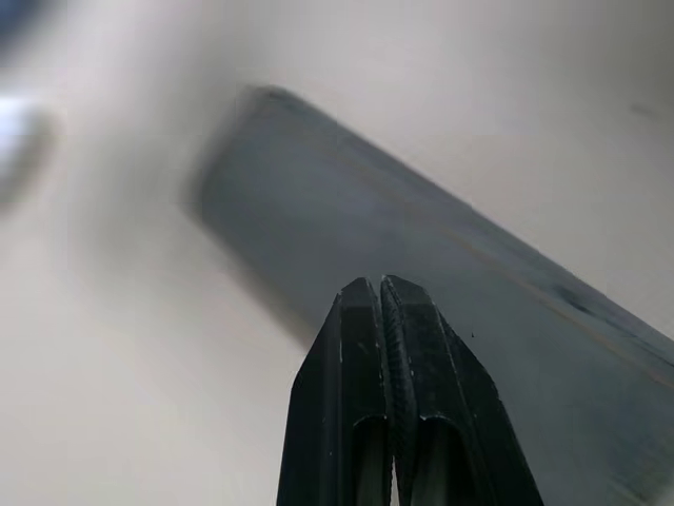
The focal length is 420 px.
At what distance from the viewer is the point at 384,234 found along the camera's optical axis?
12.8 centimetres

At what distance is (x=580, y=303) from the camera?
0.10m

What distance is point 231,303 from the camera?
0.533 ft

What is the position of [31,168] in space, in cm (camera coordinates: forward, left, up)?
(23.4, 17.5, 5.0)

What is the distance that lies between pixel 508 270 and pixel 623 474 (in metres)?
0.05

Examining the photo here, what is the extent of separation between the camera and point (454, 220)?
12.1cm

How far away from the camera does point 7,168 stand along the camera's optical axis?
24.0 centimetres

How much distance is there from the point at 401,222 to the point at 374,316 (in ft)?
0.18

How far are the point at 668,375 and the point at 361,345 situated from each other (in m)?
0.07

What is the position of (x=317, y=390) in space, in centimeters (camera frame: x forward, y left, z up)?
(6.3, 0.3, -2.1)

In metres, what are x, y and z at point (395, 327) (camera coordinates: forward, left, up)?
(0.074, -0.010, -0.013)

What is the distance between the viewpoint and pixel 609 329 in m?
0.10

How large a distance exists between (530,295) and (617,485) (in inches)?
1.77

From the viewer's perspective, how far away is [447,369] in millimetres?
66

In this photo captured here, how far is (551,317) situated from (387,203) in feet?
0.19

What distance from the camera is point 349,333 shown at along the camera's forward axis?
71 mm

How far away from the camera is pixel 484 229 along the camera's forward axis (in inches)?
4.68
